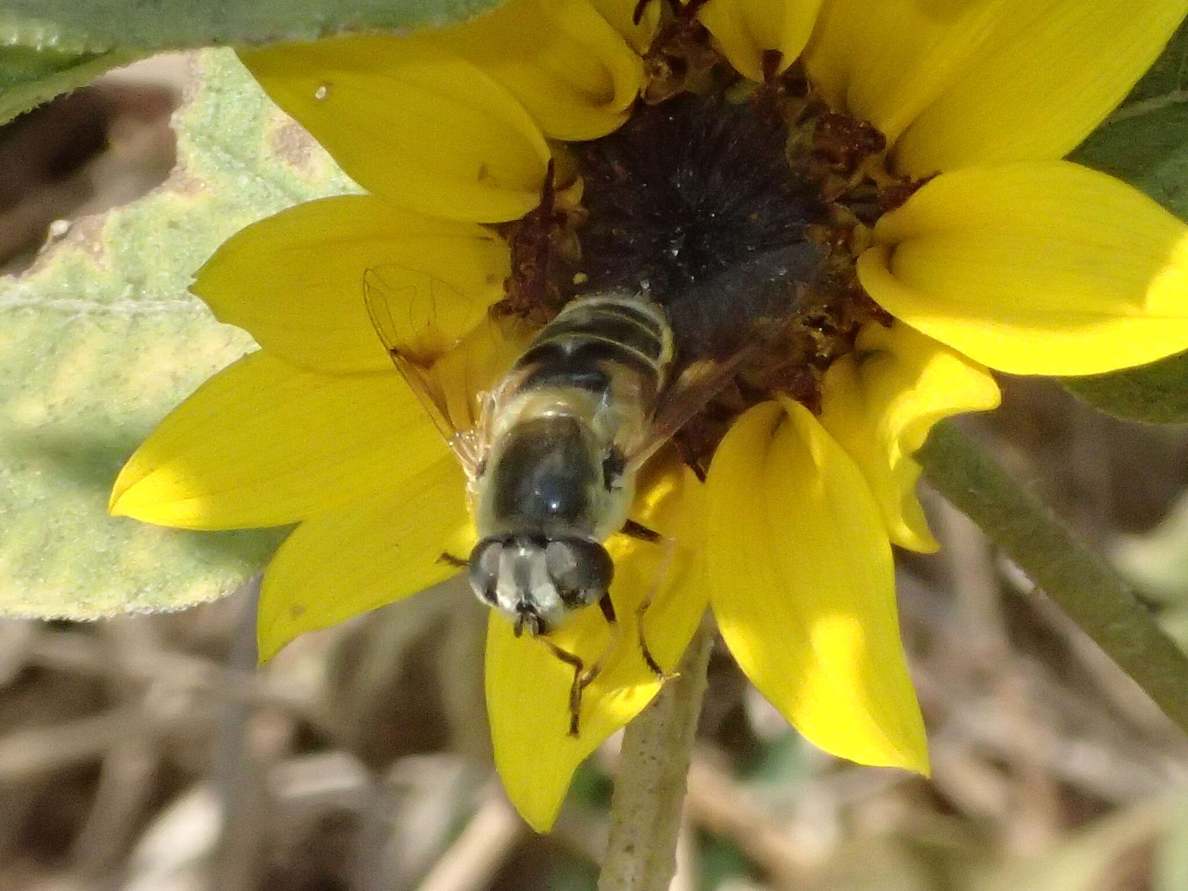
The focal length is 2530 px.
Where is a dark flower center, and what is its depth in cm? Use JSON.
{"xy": [718, 224], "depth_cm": 8.8}
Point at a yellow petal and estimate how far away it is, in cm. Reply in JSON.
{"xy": [589, 638], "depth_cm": 8.8}
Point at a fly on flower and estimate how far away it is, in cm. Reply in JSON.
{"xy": [560, 456], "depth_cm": 8.7}
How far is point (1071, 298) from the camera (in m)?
0.076
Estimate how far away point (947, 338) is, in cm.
7.9
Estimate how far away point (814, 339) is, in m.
0.087
